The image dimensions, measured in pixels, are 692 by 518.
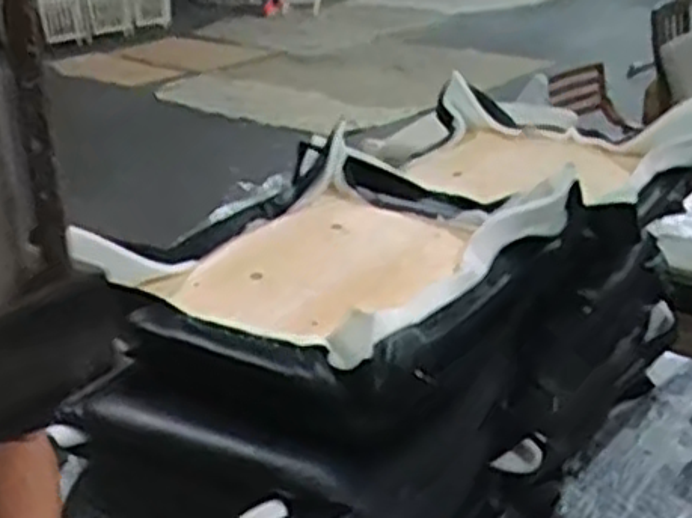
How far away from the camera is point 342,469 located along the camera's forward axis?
103.7 centimetres

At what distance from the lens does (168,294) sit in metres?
1.114

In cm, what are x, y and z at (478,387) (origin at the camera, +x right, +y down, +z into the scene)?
(18.2, 17.7, 126.8)

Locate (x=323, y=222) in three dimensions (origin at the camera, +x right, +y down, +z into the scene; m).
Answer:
(-0.031, -0.051, 1.267)

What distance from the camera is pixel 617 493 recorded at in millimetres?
1452

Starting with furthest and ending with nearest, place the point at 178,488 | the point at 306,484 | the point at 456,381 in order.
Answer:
the point at 456,381 > the point at 178,488 > the point at 306,484

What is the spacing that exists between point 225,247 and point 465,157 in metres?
0.664

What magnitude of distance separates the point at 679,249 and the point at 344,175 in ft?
4.669

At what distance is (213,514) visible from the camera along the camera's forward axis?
42.92 inches

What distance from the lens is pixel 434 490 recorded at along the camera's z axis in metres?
1.274

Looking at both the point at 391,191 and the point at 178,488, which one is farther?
the point at 391,191

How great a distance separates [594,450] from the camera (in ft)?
5.047

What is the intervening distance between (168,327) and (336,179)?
39.8cm

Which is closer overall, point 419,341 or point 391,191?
point 419,341

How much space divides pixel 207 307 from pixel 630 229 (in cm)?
58.7

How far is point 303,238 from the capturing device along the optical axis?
122.4cm

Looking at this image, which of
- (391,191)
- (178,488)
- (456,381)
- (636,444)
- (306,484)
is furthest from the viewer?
(636,444)

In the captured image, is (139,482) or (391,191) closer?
(139,482)

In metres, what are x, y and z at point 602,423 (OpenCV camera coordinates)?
(0.432, 0.278, 1.556)

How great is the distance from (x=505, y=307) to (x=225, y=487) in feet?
1.417

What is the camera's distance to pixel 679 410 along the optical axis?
5.375 feet

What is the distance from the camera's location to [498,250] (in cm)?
116.1

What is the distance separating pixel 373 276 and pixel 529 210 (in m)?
0.215
